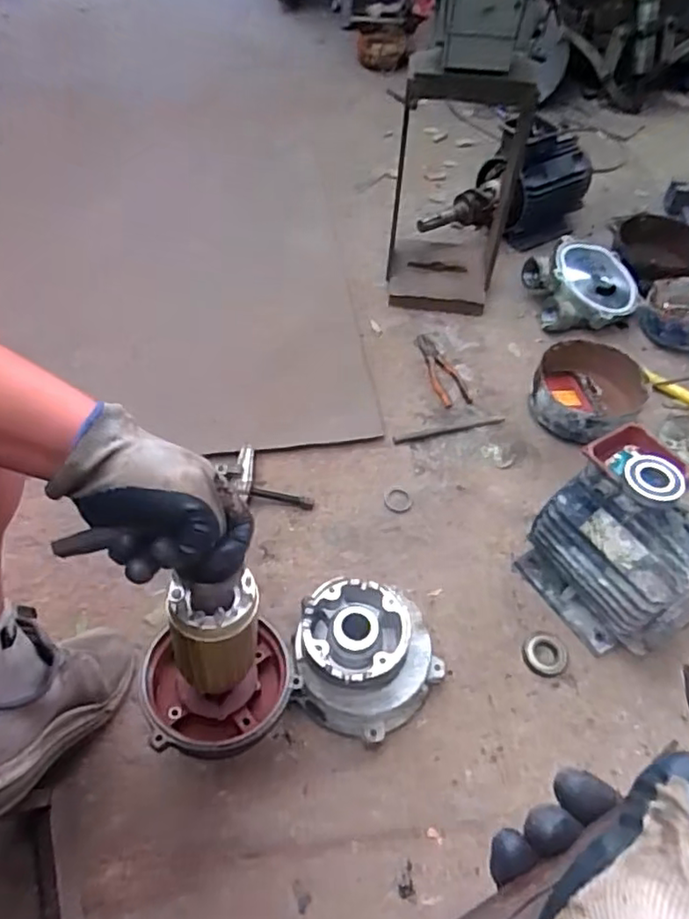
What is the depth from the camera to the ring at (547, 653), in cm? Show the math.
Opposite edges: (522, 656), (568, 656)
Actual size across the line of sight ≈ 6.5 cm
Size in pixels = 568 - 522 = 46 px
Focal length ≈ 620 px
Distance = focal length * actual size / size in pixels = 620 * 6.5 / 46 = 87.6 cm
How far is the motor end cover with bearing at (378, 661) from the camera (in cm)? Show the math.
Opposite edges: (369, 580), (369, 746)
Actual size across the line of sight ≈ 21.8 cm
Size in pixels = 746 - 580 = 166 px
Distance = focal length * actual size / size in pixels = 620 * 21.8 / 166 = 81.4 cm
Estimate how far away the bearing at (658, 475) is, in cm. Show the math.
Opposite edges: (623, 478), (685, 478)
Actual size across the line of sight ≈ 7.6 cm
Size in pixels = 685 - 623 = 62 px
Distance = focal length * actual size / size in pixels = 620 * 7.6 / 62 = 76.0 cm
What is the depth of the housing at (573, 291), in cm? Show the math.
Opposite edges: (523, 285), (637, 285)
Actual size across the line of sight ≈ 24.2 cm
Size in pixels = 637 - 523 = 114 px
Distance = focal length * actual size / size in pixels = 620 * 24.2 / 114 = 131.6 cm
